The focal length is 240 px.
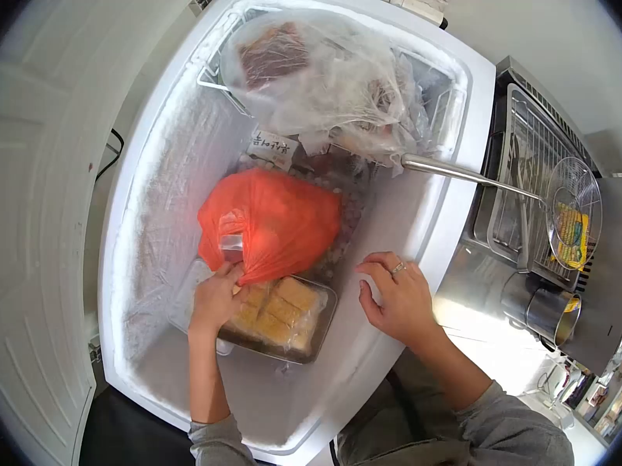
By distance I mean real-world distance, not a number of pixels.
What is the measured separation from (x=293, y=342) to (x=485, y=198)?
19.05 inches

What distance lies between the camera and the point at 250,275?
0.423 m

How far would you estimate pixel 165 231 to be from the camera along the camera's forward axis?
1.349 feet

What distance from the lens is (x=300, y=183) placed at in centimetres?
47.7

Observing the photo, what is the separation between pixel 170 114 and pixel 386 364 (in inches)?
19.51

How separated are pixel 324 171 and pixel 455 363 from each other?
0.636 m

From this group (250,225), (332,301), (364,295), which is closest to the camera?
(364,295)

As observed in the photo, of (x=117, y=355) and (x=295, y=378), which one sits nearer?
(x=117, y=355)

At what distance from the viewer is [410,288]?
0.262 meters

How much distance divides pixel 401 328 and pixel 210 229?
38.9cm

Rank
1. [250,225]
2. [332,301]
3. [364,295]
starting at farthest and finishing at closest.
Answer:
[332,301]
[250,225]
[364,295]

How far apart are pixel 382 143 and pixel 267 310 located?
1.276 ft

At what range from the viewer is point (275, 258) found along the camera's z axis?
452 mm

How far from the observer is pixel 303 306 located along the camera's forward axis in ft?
1.638

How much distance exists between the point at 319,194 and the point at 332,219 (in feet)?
0.204

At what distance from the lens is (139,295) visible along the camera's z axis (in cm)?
36.0

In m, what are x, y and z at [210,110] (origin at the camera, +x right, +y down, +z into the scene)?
(-0.191, -0.230, 0.377)

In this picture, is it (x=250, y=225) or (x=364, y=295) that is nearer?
(x=364, y=295)

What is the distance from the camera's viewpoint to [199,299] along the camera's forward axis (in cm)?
35.1

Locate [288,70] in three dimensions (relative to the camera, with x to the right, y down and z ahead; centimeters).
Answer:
(-2.9, -20.8, 25.1)

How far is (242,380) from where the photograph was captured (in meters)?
0.607

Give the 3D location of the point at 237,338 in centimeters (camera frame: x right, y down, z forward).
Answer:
(-17.1, 24.6, 49.9)

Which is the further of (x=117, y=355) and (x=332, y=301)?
(x=332, y=301)
